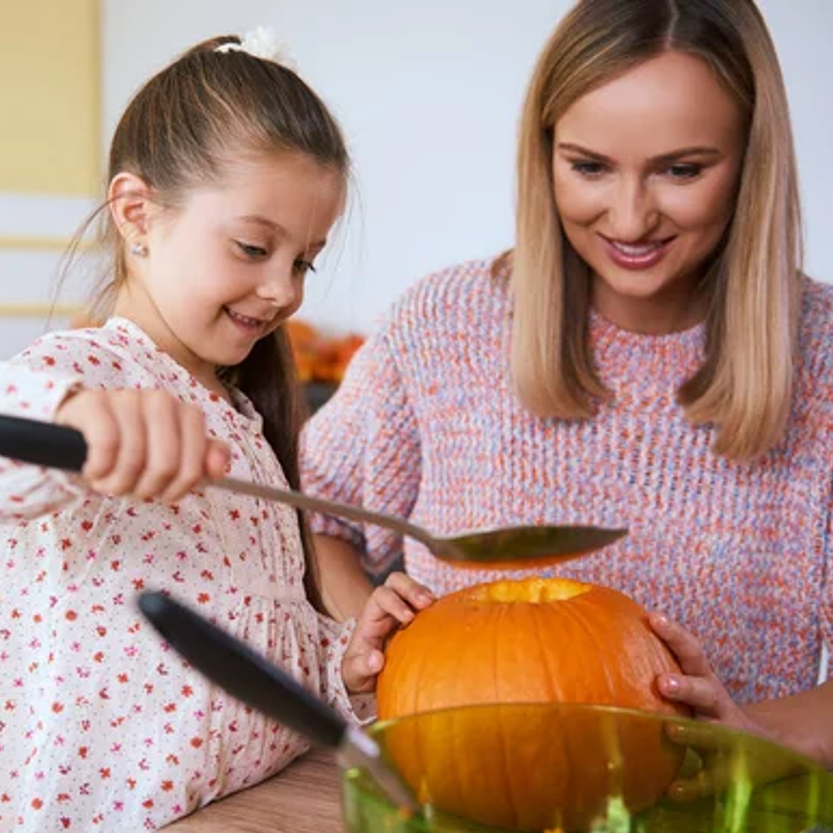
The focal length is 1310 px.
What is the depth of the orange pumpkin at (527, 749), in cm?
90.2
